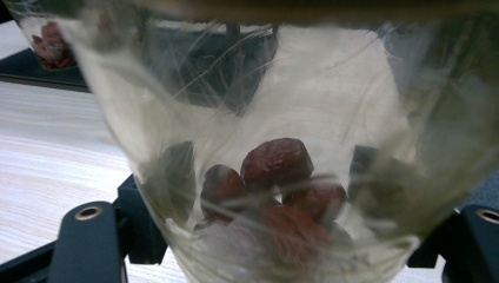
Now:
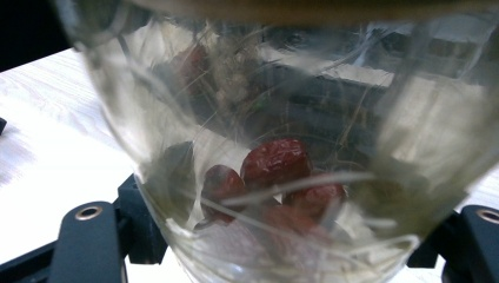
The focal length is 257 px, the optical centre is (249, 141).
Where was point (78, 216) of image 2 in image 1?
on the gripper
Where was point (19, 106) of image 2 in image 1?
out of view
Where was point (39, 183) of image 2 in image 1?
out of view
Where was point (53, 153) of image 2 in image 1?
out of view
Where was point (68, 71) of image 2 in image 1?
out of view
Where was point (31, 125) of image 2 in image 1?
out of view
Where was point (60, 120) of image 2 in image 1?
out of view
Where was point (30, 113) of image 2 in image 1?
out of view
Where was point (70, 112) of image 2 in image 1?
out of view
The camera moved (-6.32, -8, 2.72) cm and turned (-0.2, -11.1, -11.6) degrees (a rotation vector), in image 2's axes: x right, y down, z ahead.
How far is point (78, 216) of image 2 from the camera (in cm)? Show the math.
In image 1: it moves with the camera, so can't triangulate
Estimated depth ≈ 6.1 cm
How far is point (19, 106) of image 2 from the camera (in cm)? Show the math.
In image 1: out of view, so can't triangulate
Estimated depth ≈ 37.3 cm
